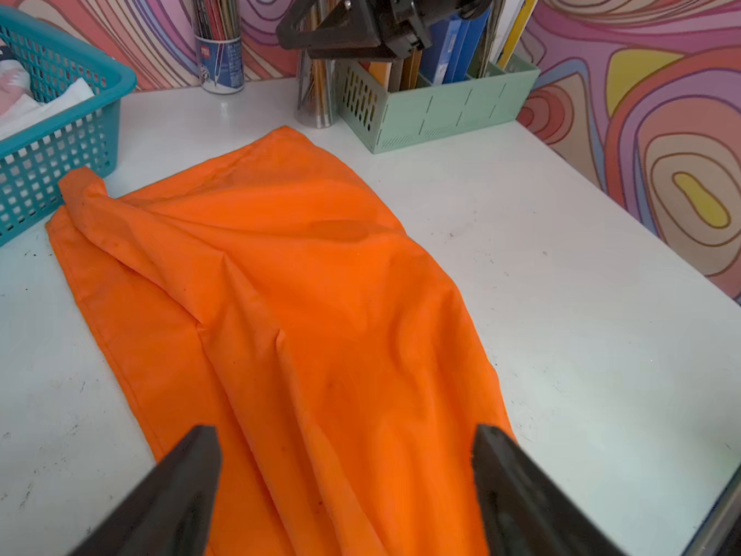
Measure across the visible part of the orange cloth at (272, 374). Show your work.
Physical size ≈ 28.4 cm
Edges: (146, 435), (455, 287)
Size in pixels = √((455 - 146)² + (435 - 287)²) = 343 px
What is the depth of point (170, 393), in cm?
29.3
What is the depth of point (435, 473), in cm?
28.2
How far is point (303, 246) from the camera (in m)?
0.377
